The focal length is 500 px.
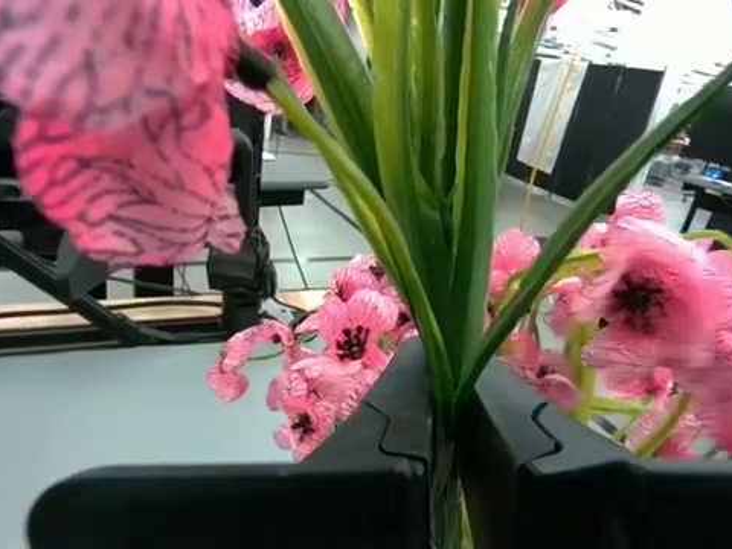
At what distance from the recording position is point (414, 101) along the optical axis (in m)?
0.10

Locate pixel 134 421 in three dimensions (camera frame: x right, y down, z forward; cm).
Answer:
(-26.7, 17.1, 57.8)

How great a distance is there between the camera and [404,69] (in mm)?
92

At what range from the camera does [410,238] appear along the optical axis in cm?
9.4

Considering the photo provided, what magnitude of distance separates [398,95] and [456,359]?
50mm

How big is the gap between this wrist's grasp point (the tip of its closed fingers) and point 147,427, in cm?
55.9

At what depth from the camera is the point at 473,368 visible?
0.08 metres

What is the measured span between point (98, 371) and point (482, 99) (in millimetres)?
693

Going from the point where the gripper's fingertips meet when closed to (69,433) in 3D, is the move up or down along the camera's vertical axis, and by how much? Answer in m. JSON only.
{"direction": "down", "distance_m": 0.155}

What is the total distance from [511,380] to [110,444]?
57.6 cm

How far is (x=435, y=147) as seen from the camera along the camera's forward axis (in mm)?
95

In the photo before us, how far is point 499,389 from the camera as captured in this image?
7.6 cm

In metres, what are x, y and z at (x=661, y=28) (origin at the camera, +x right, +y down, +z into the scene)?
(2.451, -2.046, 3.926)

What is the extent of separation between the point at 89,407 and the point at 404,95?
2.059 ft

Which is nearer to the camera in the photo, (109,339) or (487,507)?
(487,507)

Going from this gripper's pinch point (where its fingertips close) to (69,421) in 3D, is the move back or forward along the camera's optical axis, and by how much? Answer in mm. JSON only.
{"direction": "forward", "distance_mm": 457}

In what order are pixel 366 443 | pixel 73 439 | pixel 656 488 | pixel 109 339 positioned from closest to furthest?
pixel 656 488
pixel 366 443
pixel 73 439
pixel 109 339

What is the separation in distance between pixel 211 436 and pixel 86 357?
0.24m

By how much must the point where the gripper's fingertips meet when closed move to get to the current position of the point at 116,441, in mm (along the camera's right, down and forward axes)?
(-289, 164, 439)

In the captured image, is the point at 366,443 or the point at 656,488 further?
the point at 366,443

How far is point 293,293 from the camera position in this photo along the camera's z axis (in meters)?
0.95

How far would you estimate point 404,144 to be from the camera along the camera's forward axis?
0.09m

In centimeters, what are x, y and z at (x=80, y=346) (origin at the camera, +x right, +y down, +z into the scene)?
(-39.6, 10.1, 69.8)

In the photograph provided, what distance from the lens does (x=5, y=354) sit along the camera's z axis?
26.05 inches

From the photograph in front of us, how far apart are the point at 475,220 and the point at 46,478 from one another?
0.56m

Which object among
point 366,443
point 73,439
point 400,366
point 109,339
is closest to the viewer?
point 366,443

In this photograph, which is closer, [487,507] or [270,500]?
[270,500]
